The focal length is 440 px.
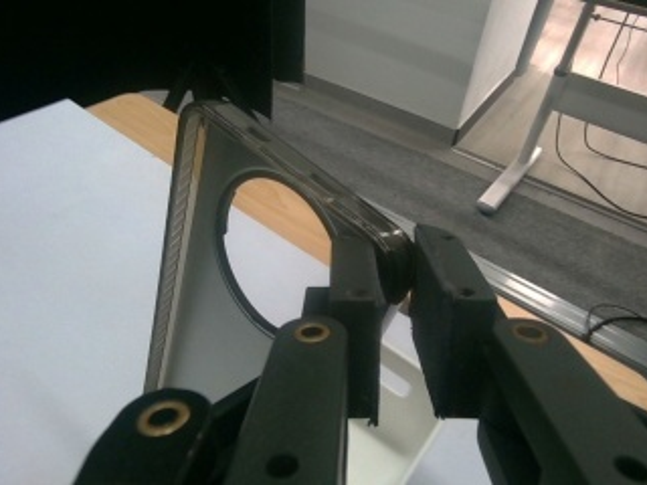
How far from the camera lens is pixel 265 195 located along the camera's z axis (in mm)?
559

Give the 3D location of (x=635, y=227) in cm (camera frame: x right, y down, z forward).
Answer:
(113.1, -5.5, 151.3)

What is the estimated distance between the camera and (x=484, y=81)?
1.792m

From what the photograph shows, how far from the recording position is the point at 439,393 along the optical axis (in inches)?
3.12

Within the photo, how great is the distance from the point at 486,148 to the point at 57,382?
178.6cm

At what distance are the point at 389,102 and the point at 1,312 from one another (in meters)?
1.706

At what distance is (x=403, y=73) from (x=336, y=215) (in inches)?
70.93

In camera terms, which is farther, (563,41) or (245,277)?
(563,41)

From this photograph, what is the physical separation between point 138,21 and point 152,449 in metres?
1.531

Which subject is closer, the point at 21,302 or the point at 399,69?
the point at 21,302

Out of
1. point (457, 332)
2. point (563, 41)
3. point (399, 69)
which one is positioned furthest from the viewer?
point (563, 41)

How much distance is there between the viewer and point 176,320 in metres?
0.179

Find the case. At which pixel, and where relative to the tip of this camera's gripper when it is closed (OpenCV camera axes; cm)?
(189, 304), offset (-6.8, 1.5, 6.2)

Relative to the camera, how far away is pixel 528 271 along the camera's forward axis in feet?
4.428

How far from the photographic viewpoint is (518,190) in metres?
1.627

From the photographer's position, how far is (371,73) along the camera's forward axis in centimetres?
183.4

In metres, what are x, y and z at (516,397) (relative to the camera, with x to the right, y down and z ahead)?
(0.027, 0.022, 0.060)

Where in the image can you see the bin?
(399, 425)

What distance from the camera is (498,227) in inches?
58.38
